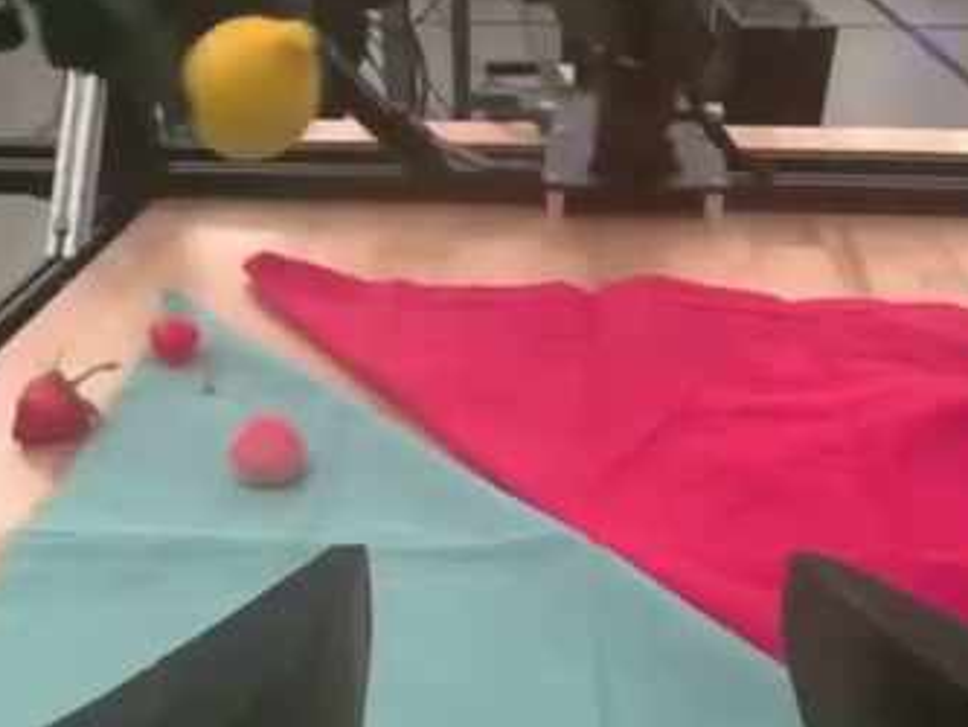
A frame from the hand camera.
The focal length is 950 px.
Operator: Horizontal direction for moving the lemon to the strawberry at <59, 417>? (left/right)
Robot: Left
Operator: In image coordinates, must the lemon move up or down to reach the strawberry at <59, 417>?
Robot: Down
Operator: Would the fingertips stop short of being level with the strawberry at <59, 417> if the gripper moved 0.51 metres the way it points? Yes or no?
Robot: No
